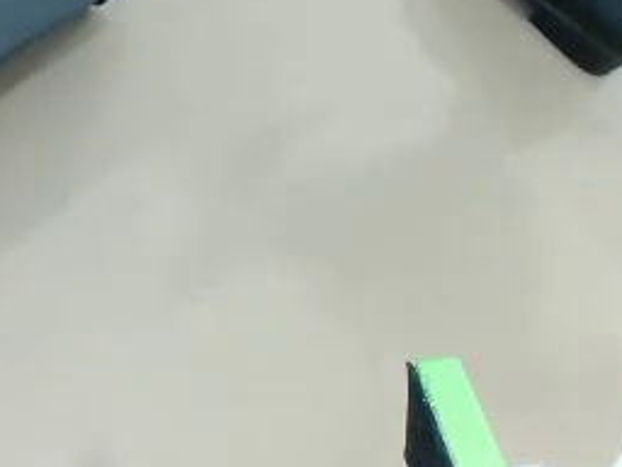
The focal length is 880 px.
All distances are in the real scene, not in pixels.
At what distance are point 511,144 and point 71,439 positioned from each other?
0.329 metres

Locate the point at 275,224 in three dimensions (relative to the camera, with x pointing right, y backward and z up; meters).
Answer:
(-0.019, -0.485, 0.005)

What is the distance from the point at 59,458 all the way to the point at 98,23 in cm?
24.2

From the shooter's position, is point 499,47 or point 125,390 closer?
point 125,390

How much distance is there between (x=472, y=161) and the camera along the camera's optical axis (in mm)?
547

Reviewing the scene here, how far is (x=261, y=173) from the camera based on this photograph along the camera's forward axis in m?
0.491

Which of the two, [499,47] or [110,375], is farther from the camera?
[499,47]

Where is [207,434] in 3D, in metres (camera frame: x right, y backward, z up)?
(-0.050, -0.437, -0.102)

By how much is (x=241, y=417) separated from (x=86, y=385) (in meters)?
0.081

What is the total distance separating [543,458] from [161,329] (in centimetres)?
23.9

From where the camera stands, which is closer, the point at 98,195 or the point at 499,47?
the point at 98,195

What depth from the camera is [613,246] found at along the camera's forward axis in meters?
0.572

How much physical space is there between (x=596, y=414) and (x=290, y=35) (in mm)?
302

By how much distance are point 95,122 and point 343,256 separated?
0.156m

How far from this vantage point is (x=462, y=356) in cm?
50.5

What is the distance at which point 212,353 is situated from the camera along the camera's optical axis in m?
0.450

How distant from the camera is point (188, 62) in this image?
495mm

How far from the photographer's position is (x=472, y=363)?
50.6 centimetres

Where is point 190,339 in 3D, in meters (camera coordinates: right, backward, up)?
(-0.061, -0.448, -0.055)

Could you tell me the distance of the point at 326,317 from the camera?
480mm

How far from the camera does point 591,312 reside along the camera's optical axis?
1.801 ft
